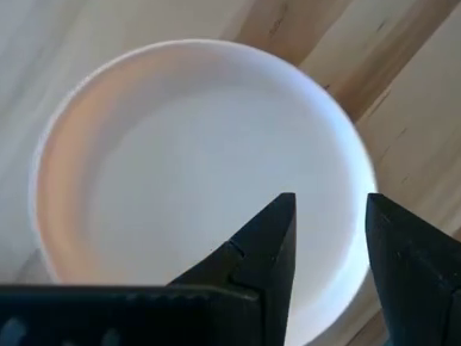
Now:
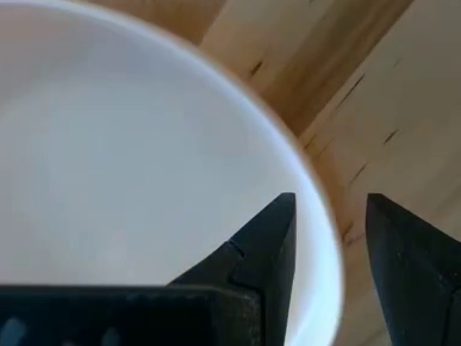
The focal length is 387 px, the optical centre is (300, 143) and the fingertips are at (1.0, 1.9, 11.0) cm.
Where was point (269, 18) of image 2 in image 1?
[338, 57]
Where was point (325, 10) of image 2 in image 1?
[369, 54]
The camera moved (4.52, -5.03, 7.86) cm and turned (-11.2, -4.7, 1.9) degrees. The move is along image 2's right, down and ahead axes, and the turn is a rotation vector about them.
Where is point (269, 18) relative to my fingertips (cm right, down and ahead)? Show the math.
Same point in image 1: (338, 57)
Lens distortion: small
With the camera's turn undone = (338, 57) rotated by (11.2, 4.7, -1.9) degrees = (370, -31)
Shift in x = 370 − 269 = 101 px
Pixels from centre = 370 − 300 = 70 px
Depth = (focal length × move right − pixels from centre × move ahead) / shift = (387 × 4.52 − 70 × 7.86) / 101 = (1749.24 − 550.2) / 101 = 1199.04 / 101 = 11.9 cm
Right of the camera = (x − centre x) × depth / focal length = (269 − 300) × 11.9 / 387 = -1.0 cm
Down from the camera = (y − centre y) × depth / focal length = (18 − 143) × 11.9 / 387 = -3.8 cm
From the fingertips = (right, down, depth) − fingertips = (-1.0, -3.8, 11.9) − (1.0, 1.9, 11.0) = (-2.0, -5.7, 0.9) cm
Between the fingers? no
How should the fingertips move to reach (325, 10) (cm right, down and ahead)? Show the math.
Same point in image 1: (369, 54)
Lens distortion: small
With the camera's turn undone = (369, 54) rotated by (11.2, 4.7, -1.9) degrees = (404, -36)
Shift in x = 404 − 325 = 79 px
Pixels from centre = 404 − 300 = 104 px
Depth = (focal length × move right − pixels from centre × move ahead) / shift = (387 × 4.52 − 104 × 7.86) / 79 = (1749.24 − 817.44) / 79 = 931.8 / 79 = 11.8 cm
Right of the camera = (x − centre x) × depth / focal length = (325 − 300) × 11.8 / 387 = 0.8 cm
Down from the camera = (y − centre y) × depth / focal length = (10 − 143) × 11.8 / 387 = -4.1 cm
From the fingertips = (right, down, depth) − fingertips = (0.8, -4.1, 11.8) − (1.0, 1.9, 11.0) = (-0.2, -6.0, 0.8) cm
Between the fingers? no
